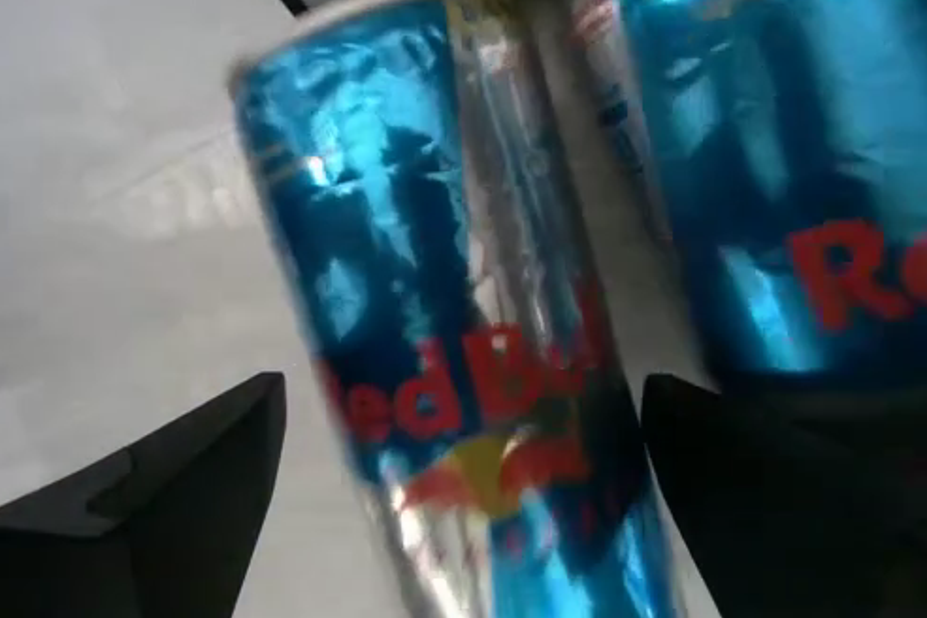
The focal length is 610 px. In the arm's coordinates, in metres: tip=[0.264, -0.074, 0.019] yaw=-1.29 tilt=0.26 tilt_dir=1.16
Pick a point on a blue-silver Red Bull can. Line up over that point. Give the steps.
Blue-silver Red Bull can: pixel (818, 48)
Spot straight below the gripper: (463, 396)
Offset right in the picture ≈ 0.041 m
Offset up in the picture ≈ 0.051 m
Picture right, in the arm's axes = (cos(yaw), sin(yaw)) = (cos(-1.29), sin(-1.29)) = (0.277, -0.961)
Picture up, in the arm's axes = (-sin(yaw), cos(yaw)) = (0.961, 0.277)
Move = offset right × picture right + offset up × picture up = 0.041 × (0.277, -0.961) + 0.051 × (0.961, 0.277) = (0.060, -0.025) m
Target = tip + move = (0.264, -0.074) + (0.060, -0.025) = (0.324, -0.099) m
Distance to move = √(0.060² + (-0.025)²) = 0.065 m
Lined up before moving (within 0.02 m)? 0.065 ≥ 0.02, so no
